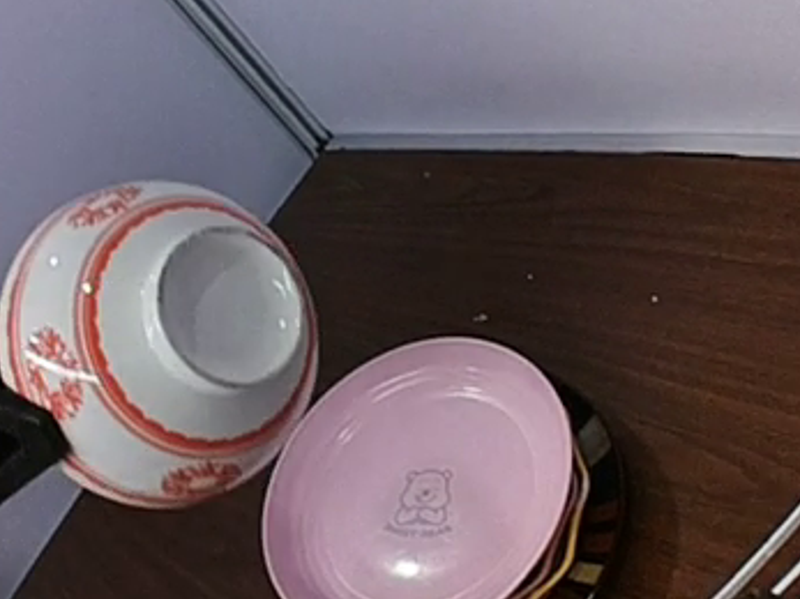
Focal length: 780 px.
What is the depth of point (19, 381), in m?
0.219
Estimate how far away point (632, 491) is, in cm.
42.5
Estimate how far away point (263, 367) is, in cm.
21.8
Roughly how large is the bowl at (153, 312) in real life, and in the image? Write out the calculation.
True size ~ 10.2 cm
Edges: (70, 203), (252, 473)
Apparent size = sqrt((252 - 70)**2 + (473 - 203)**2) = 326 px
